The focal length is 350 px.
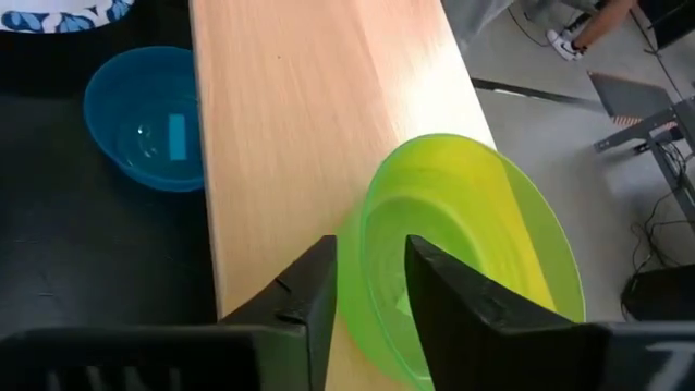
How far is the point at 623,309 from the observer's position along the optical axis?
1.883 meters

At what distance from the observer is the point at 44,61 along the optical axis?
271 mm

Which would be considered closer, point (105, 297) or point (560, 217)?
point (105, 297)

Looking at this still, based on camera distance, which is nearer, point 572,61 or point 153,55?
point 153,55

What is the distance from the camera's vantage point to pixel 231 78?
171 millimetres

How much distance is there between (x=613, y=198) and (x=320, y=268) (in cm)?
278.0

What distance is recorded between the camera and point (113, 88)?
0.256 m

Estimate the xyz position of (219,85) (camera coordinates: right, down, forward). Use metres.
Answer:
(-0.061, -0.052, 0.167)

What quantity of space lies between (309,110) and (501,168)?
0.101 metres

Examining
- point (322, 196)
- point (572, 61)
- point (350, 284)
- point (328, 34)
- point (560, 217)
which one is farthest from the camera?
point (572, 61)

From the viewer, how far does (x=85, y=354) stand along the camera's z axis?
0.107 feet

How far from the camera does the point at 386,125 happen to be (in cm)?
20.5

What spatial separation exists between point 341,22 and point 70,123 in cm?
21.8

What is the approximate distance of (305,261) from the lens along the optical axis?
83 mm

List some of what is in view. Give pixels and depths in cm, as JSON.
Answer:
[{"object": "shelf board", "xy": [293, 130], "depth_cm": 17.6}]

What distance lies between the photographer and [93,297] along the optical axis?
232mm

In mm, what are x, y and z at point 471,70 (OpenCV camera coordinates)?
(737, -746, 2098)

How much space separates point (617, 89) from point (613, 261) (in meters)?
1.759
